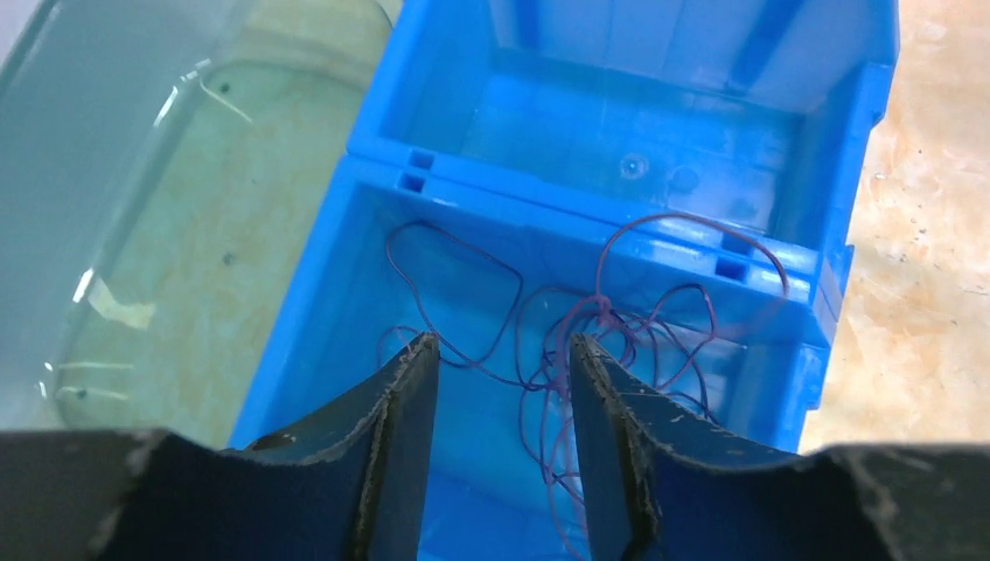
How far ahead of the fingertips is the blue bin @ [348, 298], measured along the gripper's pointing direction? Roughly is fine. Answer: The blue bin @ [348, 298] is 7 centimetres ahead.
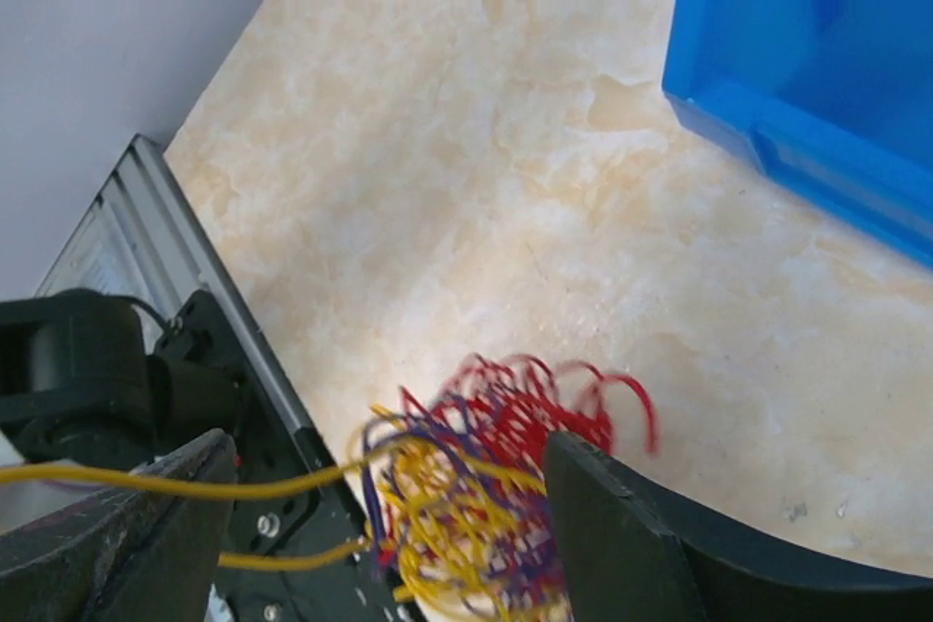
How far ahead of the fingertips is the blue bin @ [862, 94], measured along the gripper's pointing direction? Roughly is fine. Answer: The blue bin @ [862, 94] is 15 centimetres ahead.
